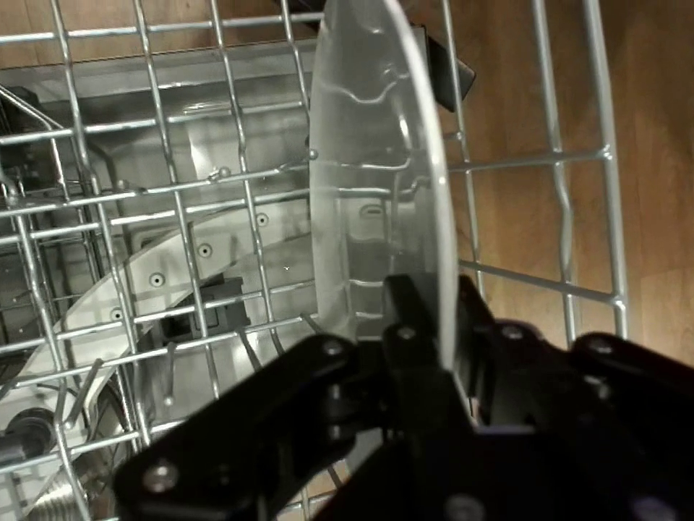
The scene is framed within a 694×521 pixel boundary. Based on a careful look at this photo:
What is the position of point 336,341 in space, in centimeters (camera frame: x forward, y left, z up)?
(12.4, 0.3, -1.9)

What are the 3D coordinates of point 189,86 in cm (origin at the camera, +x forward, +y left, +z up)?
(64.3, 19.3, 21.2)

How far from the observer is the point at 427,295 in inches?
5.88

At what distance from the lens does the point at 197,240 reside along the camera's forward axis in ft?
1.090

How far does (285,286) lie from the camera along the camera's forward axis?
333mm

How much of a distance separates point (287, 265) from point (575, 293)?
0.582 ft

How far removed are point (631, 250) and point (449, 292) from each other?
1122 mm

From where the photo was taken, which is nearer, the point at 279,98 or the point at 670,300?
the point at 279,98

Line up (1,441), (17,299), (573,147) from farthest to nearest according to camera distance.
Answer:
(573,147)
(17,299)
(1,441)

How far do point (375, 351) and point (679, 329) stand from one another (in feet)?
4.149

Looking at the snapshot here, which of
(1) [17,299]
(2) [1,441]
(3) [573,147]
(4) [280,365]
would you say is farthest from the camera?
(3) [573,147]

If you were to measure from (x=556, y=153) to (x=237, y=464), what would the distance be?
19.6 centimetres

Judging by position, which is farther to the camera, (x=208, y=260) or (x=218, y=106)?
(x=218, y=106)

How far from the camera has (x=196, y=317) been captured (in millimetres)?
325

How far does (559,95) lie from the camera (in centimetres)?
102.0

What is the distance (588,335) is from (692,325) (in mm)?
1260

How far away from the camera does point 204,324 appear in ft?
1.027

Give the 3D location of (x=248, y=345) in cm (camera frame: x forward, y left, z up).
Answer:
(32.0, 6.0, -5.1)

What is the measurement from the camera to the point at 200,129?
69.0 centimetres

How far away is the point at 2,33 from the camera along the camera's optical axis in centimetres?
76.5

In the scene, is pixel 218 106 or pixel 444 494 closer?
pixel 444 494

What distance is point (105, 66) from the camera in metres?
0.621
